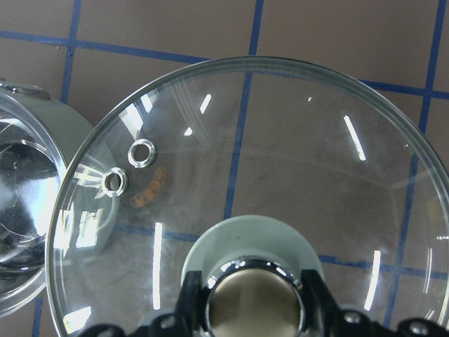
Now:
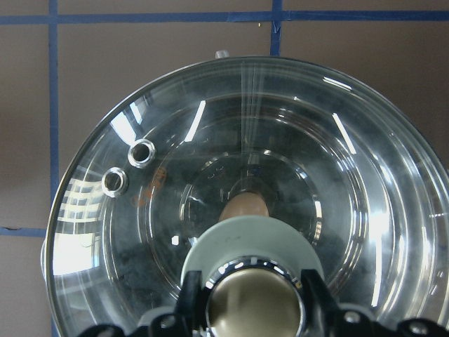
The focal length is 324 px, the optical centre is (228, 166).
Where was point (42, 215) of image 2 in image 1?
out of view
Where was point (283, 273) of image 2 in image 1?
moved
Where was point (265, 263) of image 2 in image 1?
moved
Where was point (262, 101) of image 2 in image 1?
out of view
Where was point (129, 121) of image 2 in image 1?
moved
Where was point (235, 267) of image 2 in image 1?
moved
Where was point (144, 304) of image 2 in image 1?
out of view
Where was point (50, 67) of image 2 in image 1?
out of view
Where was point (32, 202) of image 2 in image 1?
out of view
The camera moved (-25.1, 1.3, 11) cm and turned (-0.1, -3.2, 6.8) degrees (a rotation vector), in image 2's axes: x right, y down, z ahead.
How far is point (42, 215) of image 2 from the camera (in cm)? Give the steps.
In image 1: out of view, so can't triangulate
Estimated depth ≈ 36.4 cm
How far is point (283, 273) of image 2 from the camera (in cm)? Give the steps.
In image 1: it moved, so can't triangulate
Estimated depth ≈ 13.5 cm
